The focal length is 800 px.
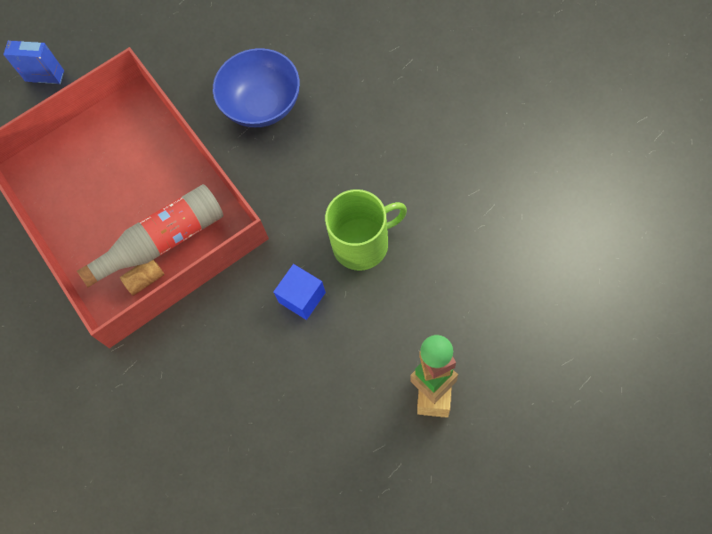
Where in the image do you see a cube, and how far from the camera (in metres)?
[300, 292], 1.195 metres

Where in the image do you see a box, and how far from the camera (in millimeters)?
(34, 61), 1357 millimeters

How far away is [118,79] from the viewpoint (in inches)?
54.40

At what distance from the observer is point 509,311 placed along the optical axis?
121.7cm

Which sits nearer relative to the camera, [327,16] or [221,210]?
[221,210]

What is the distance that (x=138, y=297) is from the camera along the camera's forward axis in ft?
4.14

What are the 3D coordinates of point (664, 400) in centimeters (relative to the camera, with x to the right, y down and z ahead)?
(44.5, 19.3, 115.6)

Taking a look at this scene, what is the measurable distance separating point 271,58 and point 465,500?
78.0 cm

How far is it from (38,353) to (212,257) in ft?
1.03

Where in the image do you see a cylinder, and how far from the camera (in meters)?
(141, 277), 1.238 meters

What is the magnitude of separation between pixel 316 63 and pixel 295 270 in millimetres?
406

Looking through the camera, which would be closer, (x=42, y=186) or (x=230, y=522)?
(x=230, y=522)

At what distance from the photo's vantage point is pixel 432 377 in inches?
40.77

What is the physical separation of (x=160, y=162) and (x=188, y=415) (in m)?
0.43

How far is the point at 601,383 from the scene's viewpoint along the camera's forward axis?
1.17m

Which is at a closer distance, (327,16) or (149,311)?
(149,311)

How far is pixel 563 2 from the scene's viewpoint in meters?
1.41

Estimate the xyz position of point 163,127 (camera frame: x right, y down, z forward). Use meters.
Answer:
(-0.329, -0.238, 1.368)

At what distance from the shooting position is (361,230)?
1.28 metres

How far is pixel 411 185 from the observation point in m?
1.30

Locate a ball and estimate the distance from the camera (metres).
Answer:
[436,351], 0.952 metres
